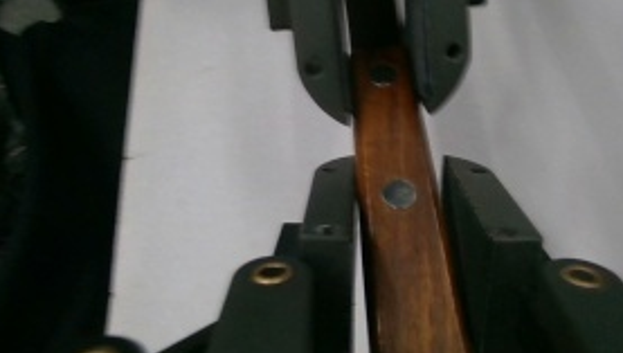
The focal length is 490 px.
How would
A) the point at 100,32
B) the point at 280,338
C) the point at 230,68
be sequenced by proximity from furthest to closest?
the point at 100,32 → the point at 230,68 → the point at 280,338

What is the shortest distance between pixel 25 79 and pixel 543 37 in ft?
0.924

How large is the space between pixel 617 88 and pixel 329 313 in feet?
0.542

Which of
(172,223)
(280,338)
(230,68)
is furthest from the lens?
(230,68)

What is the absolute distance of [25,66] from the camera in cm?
30.1

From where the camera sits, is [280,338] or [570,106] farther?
[570,106]

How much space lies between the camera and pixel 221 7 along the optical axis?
0.238 meters

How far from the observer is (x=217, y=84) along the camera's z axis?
21.8 centimetres

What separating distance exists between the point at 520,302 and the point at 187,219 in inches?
5.67

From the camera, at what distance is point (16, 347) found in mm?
236

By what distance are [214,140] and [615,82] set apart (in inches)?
6.36

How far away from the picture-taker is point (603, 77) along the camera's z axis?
183mm

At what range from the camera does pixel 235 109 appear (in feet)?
0.690

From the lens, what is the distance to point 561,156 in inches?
6.83

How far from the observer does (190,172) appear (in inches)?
7.91

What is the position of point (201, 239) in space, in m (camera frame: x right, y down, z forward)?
(-0.041, 0.023, 0.188)

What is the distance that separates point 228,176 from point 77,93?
5.96 inches

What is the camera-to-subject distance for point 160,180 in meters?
0.202

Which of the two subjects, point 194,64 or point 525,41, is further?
point 194,64

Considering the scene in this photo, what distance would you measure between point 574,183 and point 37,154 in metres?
0.266

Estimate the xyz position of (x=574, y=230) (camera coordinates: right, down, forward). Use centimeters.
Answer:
(9.1, 1.9, 16.2)

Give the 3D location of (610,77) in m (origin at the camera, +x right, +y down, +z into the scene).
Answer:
(0.118, -0.039, 0.182)

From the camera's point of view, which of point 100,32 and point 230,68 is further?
point 100,32
